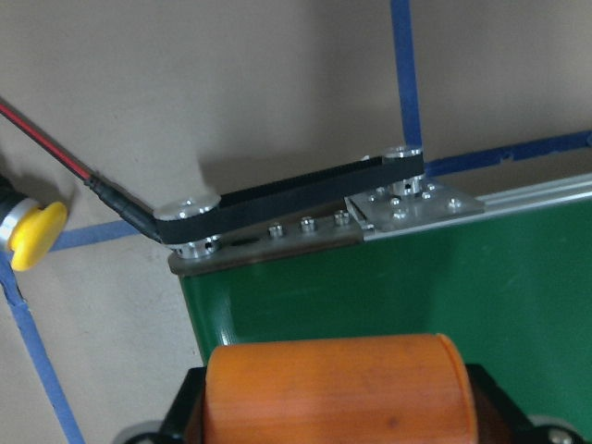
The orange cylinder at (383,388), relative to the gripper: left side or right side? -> The orange cylinder? right.
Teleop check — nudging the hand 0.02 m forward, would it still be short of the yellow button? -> yes
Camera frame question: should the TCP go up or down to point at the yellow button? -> Head up to aim at the yellow button.
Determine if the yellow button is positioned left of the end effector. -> yes
